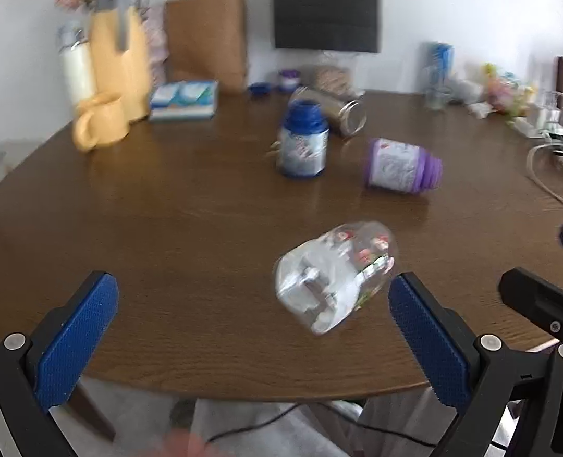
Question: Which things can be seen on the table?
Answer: Clear plastic container, blue-lidded jar, purple-capped container, metallic cylinder, yellow mug, assorted items at the back

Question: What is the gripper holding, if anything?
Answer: Nothing; its jaws are open

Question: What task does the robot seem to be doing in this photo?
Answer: It seems to be reaching toward a clear plastic item on a table to pick it up.

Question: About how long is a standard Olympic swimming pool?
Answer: 50 metres

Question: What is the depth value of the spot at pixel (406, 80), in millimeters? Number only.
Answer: 808

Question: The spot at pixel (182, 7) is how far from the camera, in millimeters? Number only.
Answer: 628

